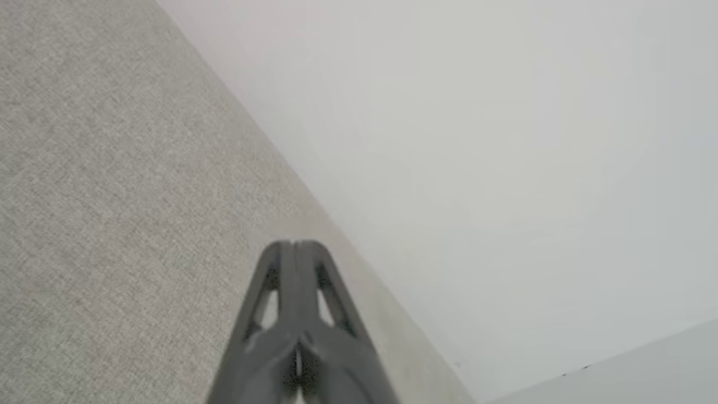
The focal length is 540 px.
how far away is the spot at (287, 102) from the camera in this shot 63.9 centimetres
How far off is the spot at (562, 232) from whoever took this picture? 74.6 centimetres
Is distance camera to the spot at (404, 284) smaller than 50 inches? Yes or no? Yes
